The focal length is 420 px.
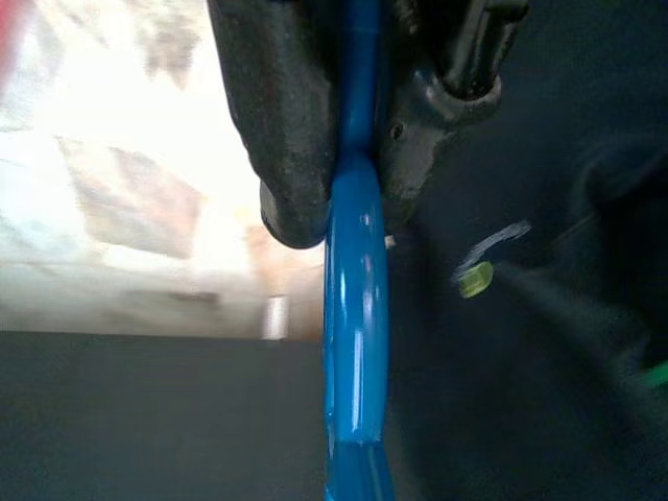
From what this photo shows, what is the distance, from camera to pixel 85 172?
0.747 m

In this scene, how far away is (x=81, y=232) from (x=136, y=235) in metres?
0.106

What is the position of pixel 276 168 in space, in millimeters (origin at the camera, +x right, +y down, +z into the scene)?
(-9, -14, 65)

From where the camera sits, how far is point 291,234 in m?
0.083

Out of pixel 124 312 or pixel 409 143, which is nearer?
pixel 409 143

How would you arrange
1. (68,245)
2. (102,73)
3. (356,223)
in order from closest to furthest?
(356,223), (102,73), (68,245)

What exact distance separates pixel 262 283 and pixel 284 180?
0.860m

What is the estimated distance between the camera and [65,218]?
2.635 ft

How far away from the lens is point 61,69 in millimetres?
632

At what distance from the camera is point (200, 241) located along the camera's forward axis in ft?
2.756

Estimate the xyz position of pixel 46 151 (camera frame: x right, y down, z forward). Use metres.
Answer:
(-0.500, -0.184, 0.721)

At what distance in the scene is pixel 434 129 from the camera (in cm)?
6.3

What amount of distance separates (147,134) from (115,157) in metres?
0.080

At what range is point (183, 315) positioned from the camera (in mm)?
957

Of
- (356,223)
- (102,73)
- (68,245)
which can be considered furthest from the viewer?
(68,245)

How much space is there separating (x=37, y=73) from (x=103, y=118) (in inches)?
4.06

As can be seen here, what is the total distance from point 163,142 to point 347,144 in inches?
28.80

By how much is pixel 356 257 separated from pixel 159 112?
2.362 feet

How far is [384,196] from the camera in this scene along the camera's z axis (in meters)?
0.075

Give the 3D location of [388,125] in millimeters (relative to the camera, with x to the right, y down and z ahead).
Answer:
(9, -21, 65)

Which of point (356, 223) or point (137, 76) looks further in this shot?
point (137, 76)

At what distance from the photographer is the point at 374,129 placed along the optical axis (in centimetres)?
6.8

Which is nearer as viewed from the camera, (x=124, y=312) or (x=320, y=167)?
(x=320, y=167)
